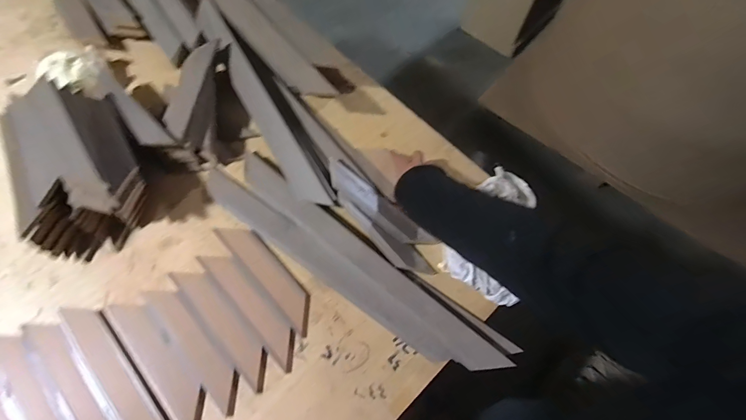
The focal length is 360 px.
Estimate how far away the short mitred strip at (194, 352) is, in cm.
52.7
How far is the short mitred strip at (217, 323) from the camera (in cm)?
54.0
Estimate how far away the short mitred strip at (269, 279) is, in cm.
57.1
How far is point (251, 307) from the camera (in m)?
0.550
